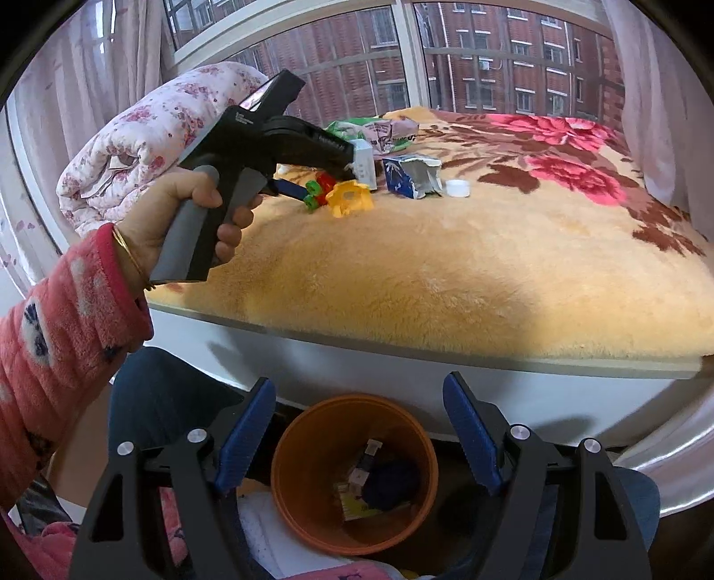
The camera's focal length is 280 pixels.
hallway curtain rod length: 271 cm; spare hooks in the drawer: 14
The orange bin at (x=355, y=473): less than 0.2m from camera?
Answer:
No.
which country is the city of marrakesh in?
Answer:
marrakesh is in morocco.
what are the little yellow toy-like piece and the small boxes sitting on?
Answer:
a fuzzy tan blanket with a flower pattern
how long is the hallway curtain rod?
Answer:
271 cm
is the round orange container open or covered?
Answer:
it's open at the top, with a few things lying inside.
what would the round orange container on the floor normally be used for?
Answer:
holding trash or odds and ends
